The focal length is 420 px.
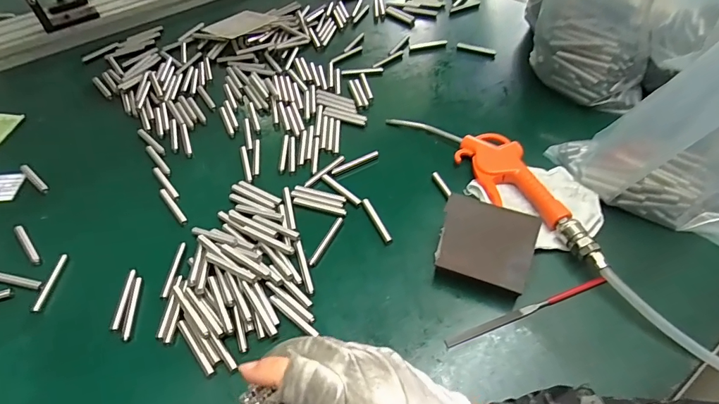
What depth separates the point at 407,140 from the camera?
496 millimetres

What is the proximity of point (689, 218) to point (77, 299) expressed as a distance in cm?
57.5

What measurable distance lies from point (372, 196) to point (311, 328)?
157 mm

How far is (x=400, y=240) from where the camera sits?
40.8cm

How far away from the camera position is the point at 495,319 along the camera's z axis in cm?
35.2

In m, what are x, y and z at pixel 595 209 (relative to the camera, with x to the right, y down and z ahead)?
(0.227, 0.007, 0.397)

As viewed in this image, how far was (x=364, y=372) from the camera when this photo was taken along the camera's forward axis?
238mm

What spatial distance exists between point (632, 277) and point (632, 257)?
0.066ft

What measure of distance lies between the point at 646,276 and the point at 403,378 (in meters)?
0.302

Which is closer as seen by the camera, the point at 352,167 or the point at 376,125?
the point at 352,167

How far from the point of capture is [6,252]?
42.6 cm

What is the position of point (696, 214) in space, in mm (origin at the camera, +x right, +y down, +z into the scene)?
(322, 12, 393)

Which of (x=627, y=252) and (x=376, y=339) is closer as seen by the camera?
(x=376, y=339)

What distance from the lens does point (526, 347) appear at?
33.6cm

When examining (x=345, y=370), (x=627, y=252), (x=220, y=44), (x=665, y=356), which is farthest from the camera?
(x=220, y=44)

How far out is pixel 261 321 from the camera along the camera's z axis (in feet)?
1.162

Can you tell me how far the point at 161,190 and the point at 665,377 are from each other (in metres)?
0.500

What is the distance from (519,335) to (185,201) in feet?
1.166

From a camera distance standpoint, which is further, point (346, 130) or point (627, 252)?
point (346, 130)

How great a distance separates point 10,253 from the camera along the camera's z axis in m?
0.425

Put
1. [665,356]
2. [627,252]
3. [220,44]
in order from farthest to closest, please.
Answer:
[220,44]
[627,252]
[665,356]

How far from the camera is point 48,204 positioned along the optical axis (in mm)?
463

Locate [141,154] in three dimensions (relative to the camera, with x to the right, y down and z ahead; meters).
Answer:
(-0.260, -0.057, 0.503)
